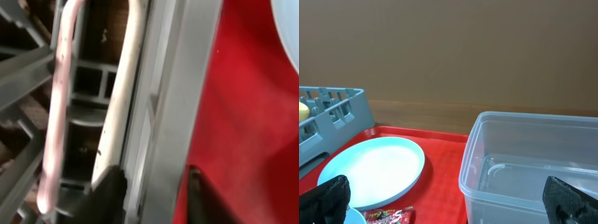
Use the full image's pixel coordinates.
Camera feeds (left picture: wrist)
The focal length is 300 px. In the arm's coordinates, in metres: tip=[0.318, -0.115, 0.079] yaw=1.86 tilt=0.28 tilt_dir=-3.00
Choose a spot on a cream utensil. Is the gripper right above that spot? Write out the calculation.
Cream utensil: pixel (129, 48)
Spot straight below the gripper: (152, 180)
Error right in the picture ≈ -0.009 m
Error up in the picture ≈ 0.038 m
Picture right, in the arm's axes = (cos(yaw), sin(yaw)) = (cos(1.86), sin(1.86)) = (-0.285, 0.958)
Picture up, in the arm's axes = (-sin(yaw), cos(yaw)) = (-0.958, -0.285)
Move = error right × picture right + error up × picture up = -0.009 × (-0.285, 0.958) + 0.038 × (-0.958, -0.285) = (-0.034, -0.019) m
Target = tip + move = (0.318, -0.115) + (-0.034, -0.019) = (0.284, -0.134) m
Length of the move = √((-0.034)² + (-0.019)²) = 0.039 m
Lined up (within 0.02 m)? 0.039 ≥ 0.02, so no
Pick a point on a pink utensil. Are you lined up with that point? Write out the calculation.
Pink utensil: pixel (66, 48)
Spot straight below the gripper: (152, 180)
Error right in the picture ≈ -0.038 m
Error up in the picture ≈ 0.037 m
Picture right, in the arm's axes = (cos(yaw), sin(yaw)) = (cos(1.86), sin(1.86)) = (-0.285, 0.958)
Picture up, in the arm's axes = (-sin(yaw), cos(yaw)) = (-0.958, -0.285)
Move = error right × picture right + error up × picture up = -0.038 × (-0.285, 0.958) + 0.037 × (-0.958, -0.285) = (-0.025, -0.047) m
Target = tip + move = (0.318, -0.115) + (-0.025, -0.047) = (0.293, -0.162) m
Length of the move = √((-0.025)² + (-0.047)²) = 0.053 m
Lined up (within 0.02 m)? 0.053 ≥ 0.02, so no
